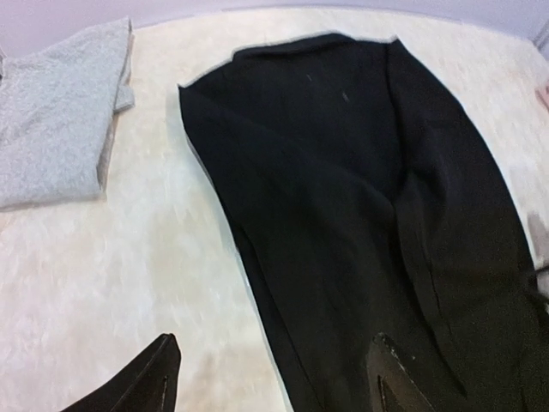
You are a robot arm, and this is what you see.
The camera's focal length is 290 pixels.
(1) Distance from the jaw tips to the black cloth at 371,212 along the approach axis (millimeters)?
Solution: Still 146 millimeters.
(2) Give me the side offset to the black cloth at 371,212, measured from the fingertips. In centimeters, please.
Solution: Maybe 8.1 centimeters to the right.
